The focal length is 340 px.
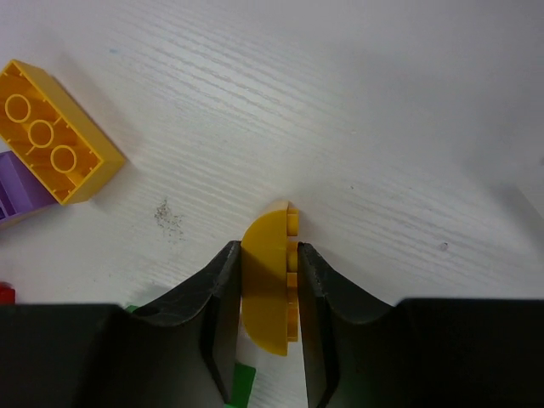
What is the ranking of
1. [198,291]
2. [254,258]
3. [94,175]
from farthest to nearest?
[94,175], [254,258], [198,291]

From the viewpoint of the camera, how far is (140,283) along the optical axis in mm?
181

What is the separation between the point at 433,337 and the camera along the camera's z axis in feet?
0.102

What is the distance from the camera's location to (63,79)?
0.172 m

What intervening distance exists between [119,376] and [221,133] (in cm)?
14.0

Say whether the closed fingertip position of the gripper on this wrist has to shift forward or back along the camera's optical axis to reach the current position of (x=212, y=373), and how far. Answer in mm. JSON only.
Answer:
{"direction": "back", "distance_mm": 77}

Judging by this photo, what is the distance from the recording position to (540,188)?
153mm

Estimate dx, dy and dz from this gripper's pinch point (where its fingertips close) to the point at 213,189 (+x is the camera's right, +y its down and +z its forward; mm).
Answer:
(-28, -27, 22)

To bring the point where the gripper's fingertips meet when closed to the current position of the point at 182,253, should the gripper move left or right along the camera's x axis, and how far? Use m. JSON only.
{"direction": "left", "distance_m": 0.046}

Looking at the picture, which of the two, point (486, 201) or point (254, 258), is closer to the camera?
point (254, 258)

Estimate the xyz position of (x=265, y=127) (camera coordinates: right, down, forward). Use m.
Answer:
(-0.002, -0.037, 0.164)

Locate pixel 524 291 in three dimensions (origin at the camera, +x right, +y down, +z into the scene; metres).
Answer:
(0.124, 0.043, 0.160)

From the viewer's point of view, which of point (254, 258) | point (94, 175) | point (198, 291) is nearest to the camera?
point (198, 291)

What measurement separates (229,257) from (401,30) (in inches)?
5.06

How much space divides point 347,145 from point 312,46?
5.0cm

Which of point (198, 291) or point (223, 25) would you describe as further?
point (223, 25)

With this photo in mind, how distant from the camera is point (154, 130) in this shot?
0.170m

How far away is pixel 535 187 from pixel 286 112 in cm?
12.1

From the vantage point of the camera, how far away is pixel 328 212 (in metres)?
0.166

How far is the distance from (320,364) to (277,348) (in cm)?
7.7

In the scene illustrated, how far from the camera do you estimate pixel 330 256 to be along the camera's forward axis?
0.168 metres

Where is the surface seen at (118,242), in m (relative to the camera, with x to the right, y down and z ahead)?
(-0.081, 0.022, 0.180)

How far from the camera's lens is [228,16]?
6.29 inches

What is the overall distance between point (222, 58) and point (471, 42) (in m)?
0.115

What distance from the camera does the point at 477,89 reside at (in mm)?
152

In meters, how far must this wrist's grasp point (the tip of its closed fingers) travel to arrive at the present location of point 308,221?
0.029

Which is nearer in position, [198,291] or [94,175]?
[198,291]
